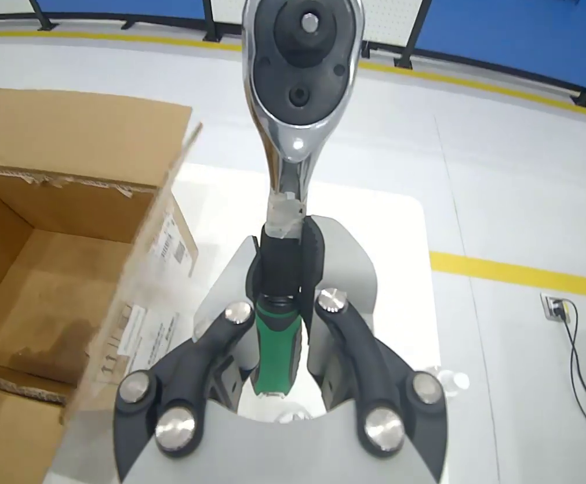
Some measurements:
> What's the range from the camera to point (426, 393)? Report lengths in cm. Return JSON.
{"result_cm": 6.6}
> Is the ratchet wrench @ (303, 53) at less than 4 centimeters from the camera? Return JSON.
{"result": false}
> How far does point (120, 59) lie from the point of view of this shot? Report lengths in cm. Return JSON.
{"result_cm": 179.7}
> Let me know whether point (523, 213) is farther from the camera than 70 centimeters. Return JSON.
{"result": true}
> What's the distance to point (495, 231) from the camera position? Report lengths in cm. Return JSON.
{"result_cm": 125.6}
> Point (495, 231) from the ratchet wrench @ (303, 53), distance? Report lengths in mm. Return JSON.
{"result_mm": 1505}
